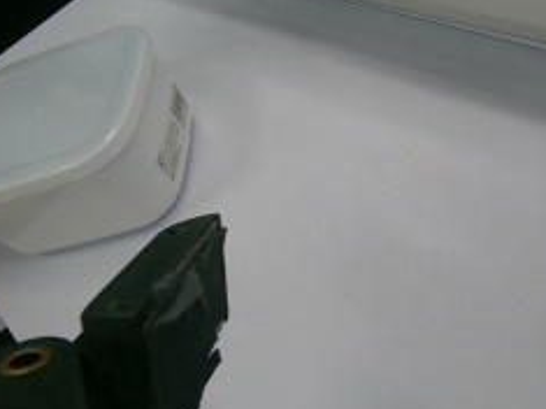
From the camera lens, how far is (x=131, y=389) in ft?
0.234

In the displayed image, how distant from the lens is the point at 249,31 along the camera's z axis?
38.3 centimetres

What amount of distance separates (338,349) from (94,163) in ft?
0.470

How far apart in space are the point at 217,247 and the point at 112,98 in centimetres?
19.9

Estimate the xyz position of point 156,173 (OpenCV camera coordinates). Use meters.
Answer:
(-0.060, -0.016, 0.282)

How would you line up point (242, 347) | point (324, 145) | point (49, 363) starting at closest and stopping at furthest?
point (49, 363)
point (242, 347)
point (324, 145)

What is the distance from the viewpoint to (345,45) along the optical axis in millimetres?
331

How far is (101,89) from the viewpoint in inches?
11.04

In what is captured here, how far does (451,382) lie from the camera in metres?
0.185

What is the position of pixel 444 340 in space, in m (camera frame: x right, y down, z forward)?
(0.070, 0.055, 0.196)

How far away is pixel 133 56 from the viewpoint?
289mm

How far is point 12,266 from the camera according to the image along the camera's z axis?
328 mm

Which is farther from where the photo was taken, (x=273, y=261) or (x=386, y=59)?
(x=386, y=59)

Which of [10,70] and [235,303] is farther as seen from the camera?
[10,70]

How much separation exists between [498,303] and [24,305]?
0.253 m

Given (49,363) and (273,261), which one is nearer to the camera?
(49,363)

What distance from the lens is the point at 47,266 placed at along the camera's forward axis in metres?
0.316

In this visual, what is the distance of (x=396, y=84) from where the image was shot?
292mm

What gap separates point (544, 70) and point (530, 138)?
0.048 meters

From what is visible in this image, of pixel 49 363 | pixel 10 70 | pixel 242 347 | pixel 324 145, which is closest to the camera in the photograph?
pixel 49 363

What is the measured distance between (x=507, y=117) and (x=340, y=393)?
0.160 metres

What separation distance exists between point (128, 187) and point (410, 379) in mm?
169

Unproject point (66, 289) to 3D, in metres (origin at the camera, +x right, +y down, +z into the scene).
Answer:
(-0.112, 0.047, 0.299)
